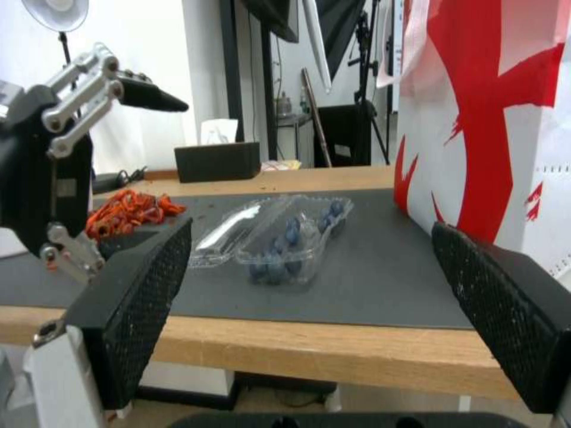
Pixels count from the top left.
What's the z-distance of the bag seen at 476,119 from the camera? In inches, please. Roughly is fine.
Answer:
10 inches.
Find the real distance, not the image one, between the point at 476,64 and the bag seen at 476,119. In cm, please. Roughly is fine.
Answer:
4 centimeters.
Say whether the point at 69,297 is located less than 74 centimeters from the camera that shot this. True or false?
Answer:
True.
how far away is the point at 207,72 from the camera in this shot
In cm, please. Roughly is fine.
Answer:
98 centimeters.
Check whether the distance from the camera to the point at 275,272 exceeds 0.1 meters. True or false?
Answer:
True.
